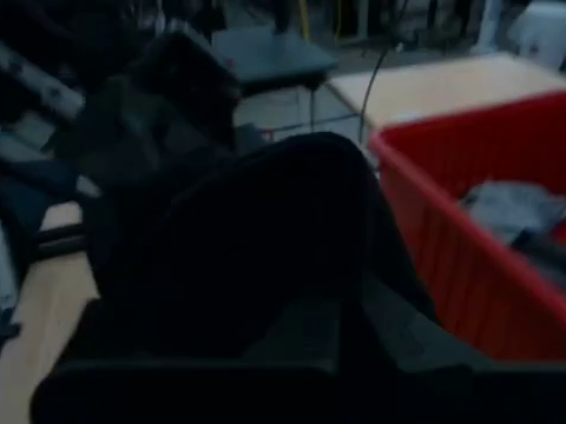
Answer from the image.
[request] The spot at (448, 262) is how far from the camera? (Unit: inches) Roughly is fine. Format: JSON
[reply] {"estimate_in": 18}
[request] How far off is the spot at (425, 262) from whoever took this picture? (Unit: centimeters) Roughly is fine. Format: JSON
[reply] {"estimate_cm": 52}
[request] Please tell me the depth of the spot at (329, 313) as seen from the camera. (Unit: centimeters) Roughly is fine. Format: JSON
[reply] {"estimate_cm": 7}
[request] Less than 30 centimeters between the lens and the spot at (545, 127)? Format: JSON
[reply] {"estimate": false}
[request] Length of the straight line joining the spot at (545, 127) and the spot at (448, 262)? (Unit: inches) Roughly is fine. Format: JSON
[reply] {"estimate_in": 15}
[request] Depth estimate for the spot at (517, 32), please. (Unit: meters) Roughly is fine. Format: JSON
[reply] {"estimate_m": 3.00}
